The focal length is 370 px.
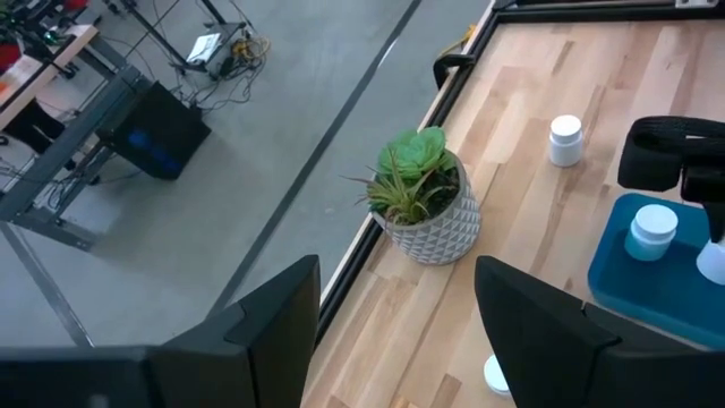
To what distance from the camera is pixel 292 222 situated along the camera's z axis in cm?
188.6

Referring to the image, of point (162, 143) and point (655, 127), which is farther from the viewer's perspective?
point (162, 143)

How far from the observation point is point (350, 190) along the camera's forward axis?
1830 mm

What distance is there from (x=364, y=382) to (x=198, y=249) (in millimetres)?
1844

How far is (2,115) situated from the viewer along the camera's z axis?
1.974 meters

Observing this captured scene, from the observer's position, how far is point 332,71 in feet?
8.005

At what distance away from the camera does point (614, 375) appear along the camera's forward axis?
0.179 ft

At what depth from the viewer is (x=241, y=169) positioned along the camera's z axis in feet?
7.523

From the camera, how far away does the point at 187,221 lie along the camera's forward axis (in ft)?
7.373

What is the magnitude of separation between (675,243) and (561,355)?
0.492 meters

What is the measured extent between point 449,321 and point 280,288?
1.489ft

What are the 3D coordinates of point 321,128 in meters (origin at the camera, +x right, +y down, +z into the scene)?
(-0.263, -0.468, 2.176)

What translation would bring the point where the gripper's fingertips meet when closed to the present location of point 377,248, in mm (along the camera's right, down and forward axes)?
(10, 47, 486)

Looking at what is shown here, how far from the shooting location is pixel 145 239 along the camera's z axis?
2.329 meters

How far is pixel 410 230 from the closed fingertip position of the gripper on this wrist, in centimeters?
34.3

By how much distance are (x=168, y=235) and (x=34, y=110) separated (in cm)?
112.2

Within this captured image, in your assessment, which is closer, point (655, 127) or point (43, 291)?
point (655, 127)

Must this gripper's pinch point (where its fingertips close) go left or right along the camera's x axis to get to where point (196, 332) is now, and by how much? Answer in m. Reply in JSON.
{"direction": "left", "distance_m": 0.039}

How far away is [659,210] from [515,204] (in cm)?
17.6

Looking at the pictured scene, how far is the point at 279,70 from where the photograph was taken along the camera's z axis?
2700 millimetres

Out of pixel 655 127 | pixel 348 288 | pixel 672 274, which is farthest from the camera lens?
pixel 348 288

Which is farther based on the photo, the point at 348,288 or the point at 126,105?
the point at 126,105

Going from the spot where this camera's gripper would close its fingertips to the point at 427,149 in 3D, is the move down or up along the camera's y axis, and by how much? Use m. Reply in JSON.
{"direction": "up", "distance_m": 0.092}

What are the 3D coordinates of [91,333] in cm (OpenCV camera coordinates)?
(-158.7, 72.9, 209.7)

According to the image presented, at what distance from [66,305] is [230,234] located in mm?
1291

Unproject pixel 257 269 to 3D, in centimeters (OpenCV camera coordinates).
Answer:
(-53.7, 30.6, 182.5)

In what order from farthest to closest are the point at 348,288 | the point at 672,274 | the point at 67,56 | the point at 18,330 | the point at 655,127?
the point at 18,330, the point at 67,56, the point at 348,288, the point at 672,274, the point at 655,127
